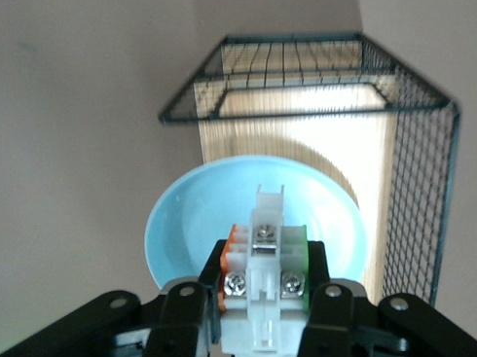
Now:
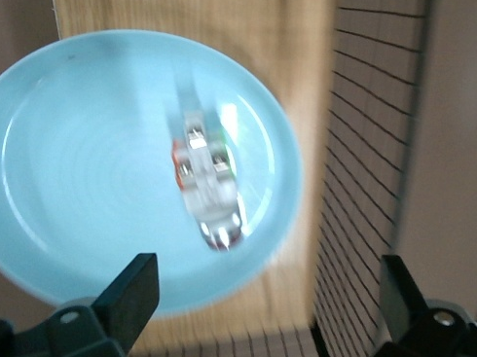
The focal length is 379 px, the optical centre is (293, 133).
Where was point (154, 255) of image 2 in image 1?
on the gripper
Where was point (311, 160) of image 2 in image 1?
[373, 226]
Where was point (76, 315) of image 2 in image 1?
on the gripper
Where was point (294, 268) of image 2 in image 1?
hidden
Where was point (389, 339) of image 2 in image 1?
on the gripper
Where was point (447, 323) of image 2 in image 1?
on the gripper
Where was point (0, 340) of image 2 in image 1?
on the gripper
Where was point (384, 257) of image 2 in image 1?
on the gripper
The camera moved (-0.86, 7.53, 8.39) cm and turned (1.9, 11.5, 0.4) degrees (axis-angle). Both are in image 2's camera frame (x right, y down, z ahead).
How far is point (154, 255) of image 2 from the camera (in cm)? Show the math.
In image 1: it moves with the camera, so can't triangulate
Depth ≈ 14.7 cm
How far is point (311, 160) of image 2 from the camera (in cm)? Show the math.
In image 1: (373, 226)
Lens distortion: small
With the camera's turn undone = (373, 226) rotated by (-1.9, -11.5, -0.4) degrees = (297, 237)
Shift in y = 237 − 160 = 77 px
Pixels from centre = 237 − 133 = 104 px
Depth = (focal length × move down − pixels from centre × move ahead) ÷ shift = (379 × 7.53 − 104 × 8.39) ÷ 77 = (2853.87 − 872.56) ÷ 77 = 1981.31 ÷ 77 = 25.7 cm
